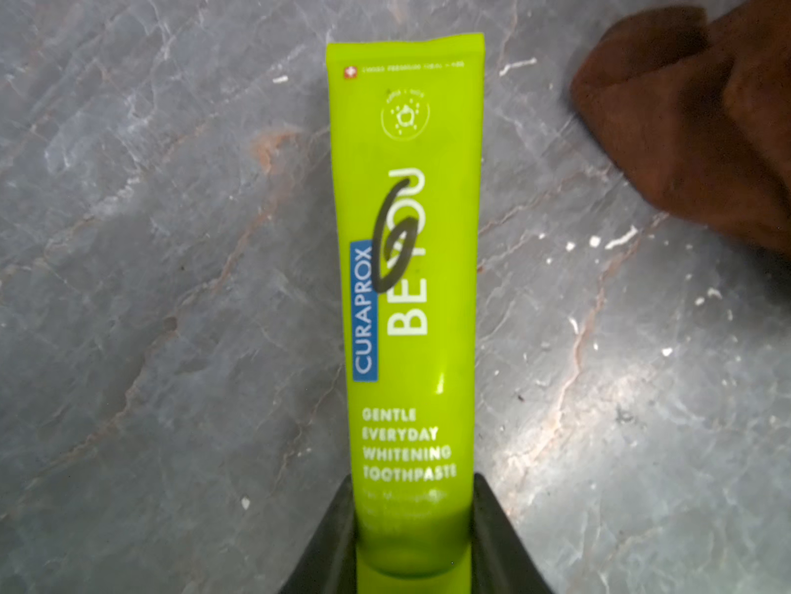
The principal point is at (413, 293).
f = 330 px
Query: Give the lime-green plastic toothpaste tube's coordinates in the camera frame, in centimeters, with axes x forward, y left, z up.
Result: [9.0, 0.1, 5.3]
